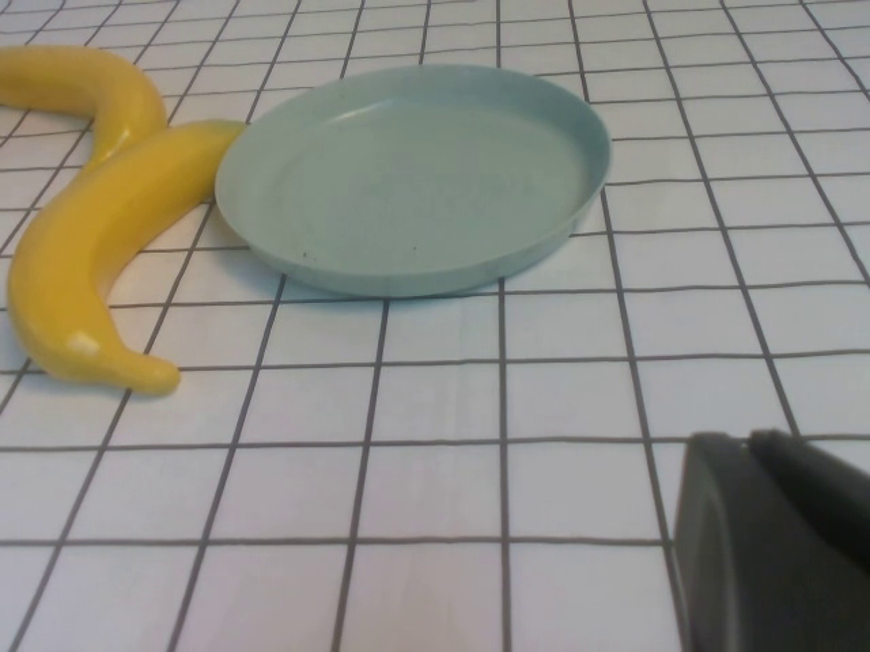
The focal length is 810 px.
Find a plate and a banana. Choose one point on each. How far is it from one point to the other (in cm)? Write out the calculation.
Plate: at (422, 179), depth ≈ 40.5 cm
Banana: at (89, 231), depth ≈ 34.0 cm
Gap in the image plane ≈ 14.1 cm
Depth gap = 40.5 - 34.0 = 6.5 cm
Total distance = √(gap in the image plane² + depth gap²) = √(14.1² + 6.5²) = 15.5 cm
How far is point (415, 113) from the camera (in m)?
0.454
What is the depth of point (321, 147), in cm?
43.4
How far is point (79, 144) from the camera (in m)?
0.464
